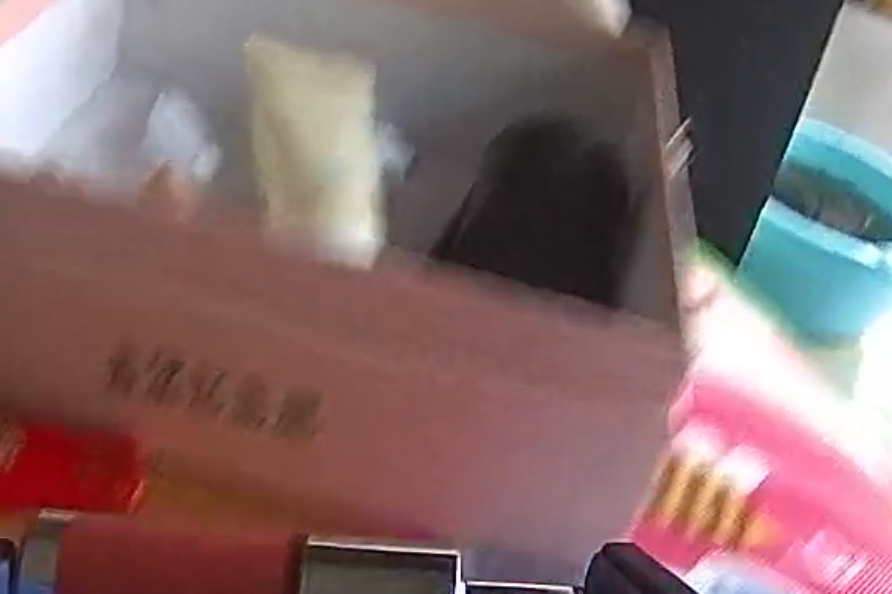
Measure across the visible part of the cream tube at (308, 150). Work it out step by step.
Physical span ≈ 3.9 cm
Edges: (253, 155), (378, 145)
Apparent span = sqrt((378 - 253)^2 + (155 - 145)^2) = 125 px
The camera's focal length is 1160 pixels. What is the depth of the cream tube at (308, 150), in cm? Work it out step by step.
Depth = focal length * physical span / apparent span = 1160 * 3.9 / 125 = 36.2 cm
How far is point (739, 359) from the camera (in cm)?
35.7
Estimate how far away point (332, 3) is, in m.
0.400
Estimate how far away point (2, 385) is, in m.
0.268
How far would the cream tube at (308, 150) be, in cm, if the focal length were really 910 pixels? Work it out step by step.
Depth = focal length * physical span / apparent span = 910 * 3.9 / 125 = 28.4 cm
